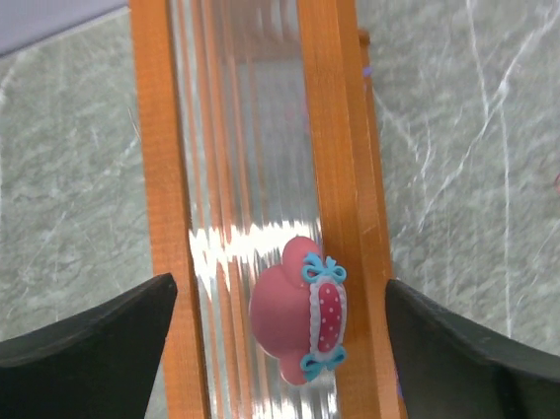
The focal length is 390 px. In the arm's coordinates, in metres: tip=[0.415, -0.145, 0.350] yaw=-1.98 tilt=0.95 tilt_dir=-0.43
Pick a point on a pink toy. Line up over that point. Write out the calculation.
Pink toy: at (301, 312)
Spot straight below the gripper: (279, 283)
Offset right in the picture ≈ 0.009 m
Offset up in the picture ≈ -0.010 m
Picture right, in the arm's axes = (cos(yaw), sin(yaw)) = (cos(-1.98), sin(-1.98)) = (-0.398, -0.917)
Picture up, in the arm's axes = (-sin(yaw), cos(yaw)) = (0.917, -0.398)
Move = offset right × picture right + offset up × picture up = 0.009 × (-0.398, -0.917) + (-0.010) × (0.917, -0.398) = (-0.013, -0.004) m
New position = tip + move = (0.415, -0.145) + (-0.013, -0.004) = (0.402, -0.149) m
Distance to move = √((-0.013)² + (-0.004)²) = 0.014 m
Lined up before the move (within 0.02 m)? 0.014 < 0.02, so yes
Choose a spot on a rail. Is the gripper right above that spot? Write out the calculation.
Rail: at (341, 147)
Spot straight below the gripper: (279, 283)
Offset right in the picture ≈ 0.029 m
Offset up in the picture ≈ 0.066 m
Picture right, in the arm's axes = (cos(yaw), sin(yaw)) = (cos(-1.98), sin(-1.98)) = (-0.398, -0.917)
Picture up, in the arm's axes = (-sin(yaw), cos(yaw)) = (0.917, -0.398)
Move = offset right × picture right + offset up × picture up = 0.029 × (-0.398, -0.917) + 0.066 × (0.917, -0.398) = (0.049, -0.053) m
New position = tip + move = (0.415, -0.145) + (0.049, -0.053) = (0.464, -0.198) m
Distance to move = √(0.049² + (-0.053)²) = 0.072 m
Lined up (within 0.02 m)? 0.072 ≥ 0.02, so no
